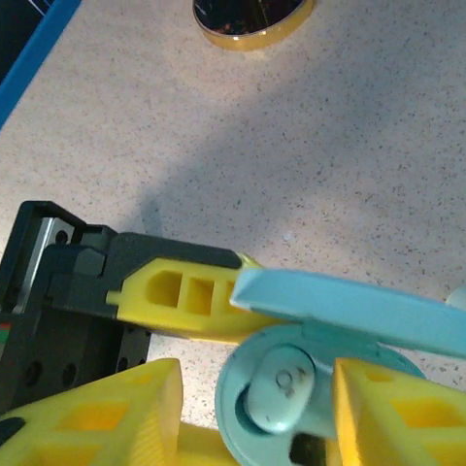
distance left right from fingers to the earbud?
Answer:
0.6 centimetres to the right
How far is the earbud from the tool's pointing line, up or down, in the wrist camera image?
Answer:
0.3 centimetres down
